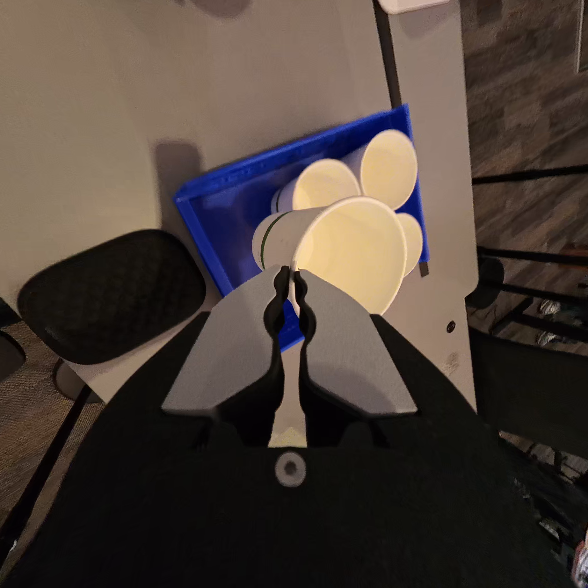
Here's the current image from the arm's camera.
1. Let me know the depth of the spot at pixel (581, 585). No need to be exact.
approx. 290 cm
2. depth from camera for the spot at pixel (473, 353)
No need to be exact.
approx. 94 cm
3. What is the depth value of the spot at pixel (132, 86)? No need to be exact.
approx. 27 cm
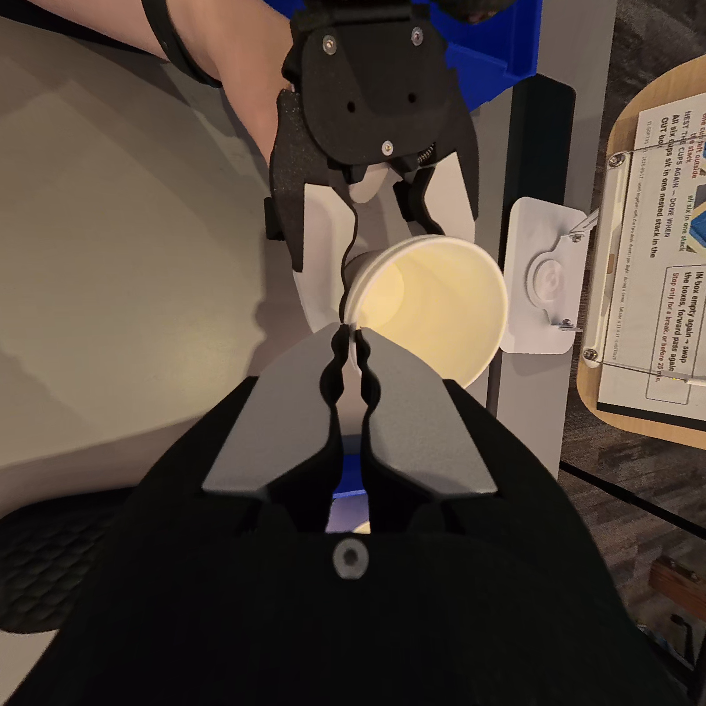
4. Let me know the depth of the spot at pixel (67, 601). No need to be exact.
approx. 28 cm
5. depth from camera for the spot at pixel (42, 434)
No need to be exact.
approx. 28 cm
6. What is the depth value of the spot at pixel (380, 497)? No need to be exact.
approx. 7 cm
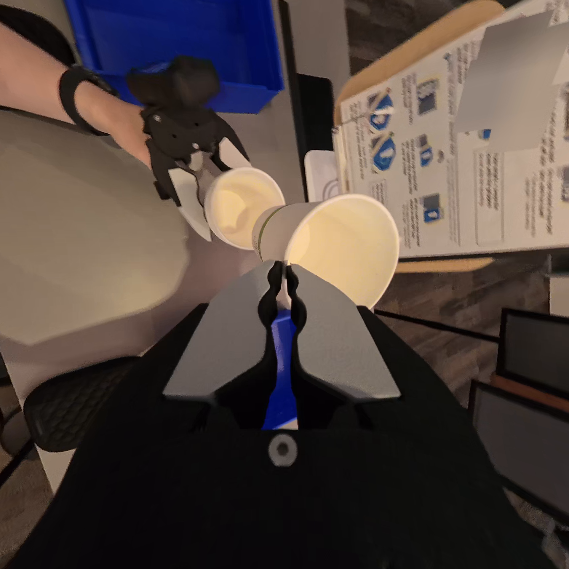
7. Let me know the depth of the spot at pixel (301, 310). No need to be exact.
approx. 9 cm
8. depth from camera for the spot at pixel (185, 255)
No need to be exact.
approx. 47 cm
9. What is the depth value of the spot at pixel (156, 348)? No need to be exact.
approx. 8 cm
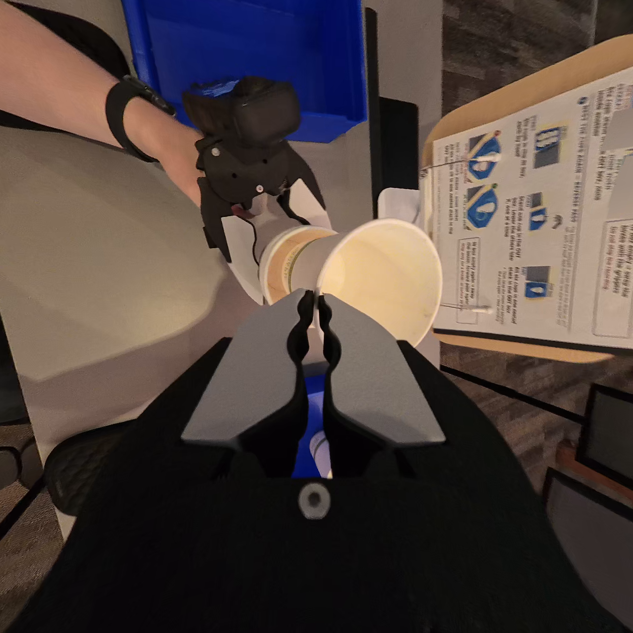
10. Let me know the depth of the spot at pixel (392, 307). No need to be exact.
approx. 19 cm
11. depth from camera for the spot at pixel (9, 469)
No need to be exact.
approx. 45 cm
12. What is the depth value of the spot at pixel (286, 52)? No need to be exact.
approx. 43 cm
